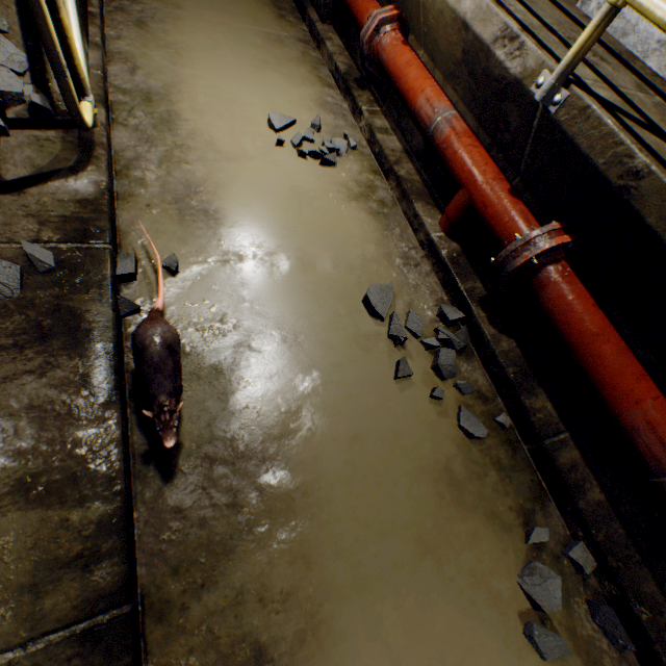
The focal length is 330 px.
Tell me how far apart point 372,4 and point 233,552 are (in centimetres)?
347

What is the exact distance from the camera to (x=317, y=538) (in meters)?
1.19

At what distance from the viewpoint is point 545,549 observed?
1406 mm

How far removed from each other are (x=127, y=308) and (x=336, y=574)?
1.28 meters

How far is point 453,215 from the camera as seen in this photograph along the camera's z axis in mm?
1928

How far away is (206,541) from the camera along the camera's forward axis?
3.60ft

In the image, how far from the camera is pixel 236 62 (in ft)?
8.33

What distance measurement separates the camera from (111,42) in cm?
223

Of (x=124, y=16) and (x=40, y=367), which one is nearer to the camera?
(x=40, y=367)

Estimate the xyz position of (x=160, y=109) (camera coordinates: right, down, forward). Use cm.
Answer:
(-106, -137, 204)

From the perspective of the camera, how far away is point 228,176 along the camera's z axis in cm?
193

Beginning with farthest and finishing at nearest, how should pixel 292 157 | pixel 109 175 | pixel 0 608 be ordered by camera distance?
pixel 292 157 → pixel 109 175 → pixel 0 608

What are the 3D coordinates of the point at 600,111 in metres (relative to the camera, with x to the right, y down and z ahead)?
(0.99, -0.82, 1.23)

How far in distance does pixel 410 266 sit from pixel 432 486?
1205mm

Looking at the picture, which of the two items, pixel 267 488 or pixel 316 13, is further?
pixel 316 13

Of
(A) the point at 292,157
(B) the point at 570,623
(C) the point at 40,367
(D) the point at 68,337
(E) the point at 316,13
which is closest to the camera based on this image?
(C) the point at 40,367

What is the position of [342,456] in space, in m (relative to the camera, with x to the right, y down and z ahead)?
(0.04, 0.50, 1.35)

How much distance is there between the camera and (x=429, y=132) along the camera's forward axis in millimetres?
2008

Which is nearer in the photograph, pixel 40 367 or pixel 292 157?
pixel 40 367

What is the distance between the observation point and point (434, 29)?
6.57ft

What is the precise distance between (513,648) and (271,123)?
9.67 feet

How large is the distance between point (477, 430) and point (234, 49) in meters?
3.24

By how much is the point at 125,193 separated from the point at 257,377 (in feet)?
3.86
